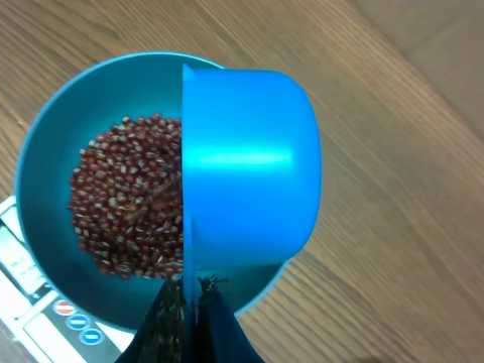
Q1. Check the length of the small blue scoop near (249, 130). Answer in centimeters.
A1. 7.2 centimeters.

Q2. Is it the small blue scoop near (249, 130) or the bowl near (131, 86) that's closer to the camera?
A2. The small blue scoop.

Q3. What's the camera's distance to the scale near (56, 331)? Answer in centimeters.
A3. 23.7 centimeters.

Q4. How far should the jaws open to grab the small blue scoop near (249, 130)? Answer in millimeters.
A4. 46 millimeters.

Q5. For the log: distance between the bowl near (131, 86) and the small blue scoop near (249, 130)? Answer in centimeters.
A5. 14.2 centimeters.

